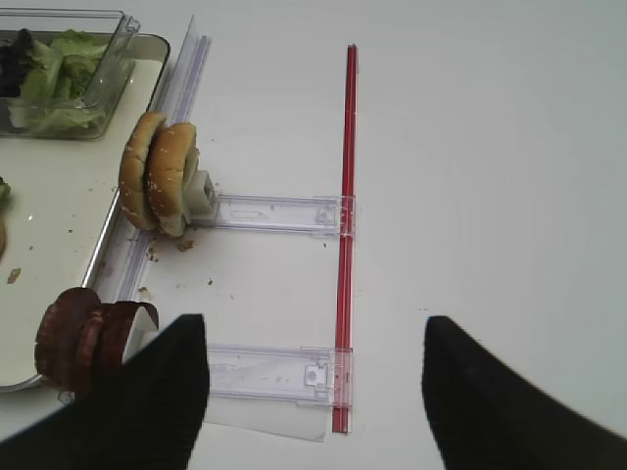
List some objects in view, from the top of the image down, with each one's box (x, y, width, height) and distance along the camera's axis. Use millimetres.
1. clear plastic container: [0, 8, 139, 131]; 427 mm
2. clear plastic dispenser rail: [159, 17, 52, 107]; 476 mm
3. green lettuce: [50, 29, 57, 31]; 481 mm
4. metal tray: [0, 34, 170, 359]; 399 mm
5. green lettuce: [21, 40, 42, 61]; 439 mm
6. red strip: [332, 45, 26, 389]; 365 mm
7. green lettuce: [62, 55, 37, 43]; 466 mm
8. green lettuce: [54, 75, 18, 25]; 453 mm
9. green lettuce: [30, 109, 76, 25]; 428 mm
10. dark brown bun: [119, 112, 48, 118]; 331 mm
11. dark brown bun: [147, 122, 52, 115]; 320 mm
12. green lettuce: [0, 177, 11, 30]; 391 mm
13. clear plastic dispenser rail: [191, 194, 163, 43]; 402 mm
14. dark brown bun: [34, 288, 67, 103]; 267 mm
15. dark brown bun: [94, 302, 65, 78]; 293 mm
16. clear plastic dispenser rail: [208, 345, 145, 62]; 327 mm

